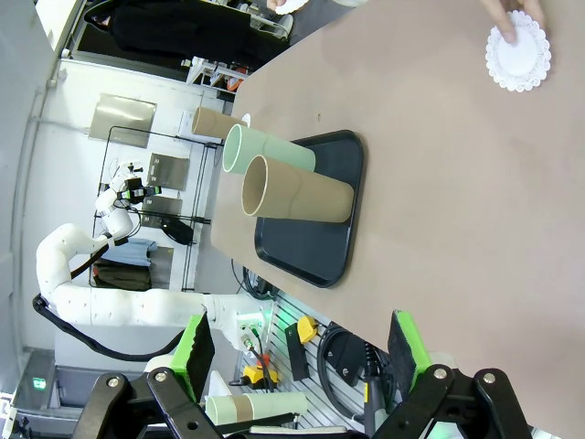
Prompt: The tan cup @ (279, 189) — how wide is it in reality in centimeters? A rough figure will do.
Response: 7 cm

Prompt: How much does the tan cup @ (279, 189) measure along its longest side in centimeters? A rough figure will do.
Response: 17 cm

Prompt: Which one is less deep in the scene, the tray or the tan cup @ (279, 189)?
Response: The tan cup

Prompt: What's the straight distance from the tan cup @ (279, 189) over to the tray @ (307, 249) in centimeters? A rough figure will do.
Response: 20 cm

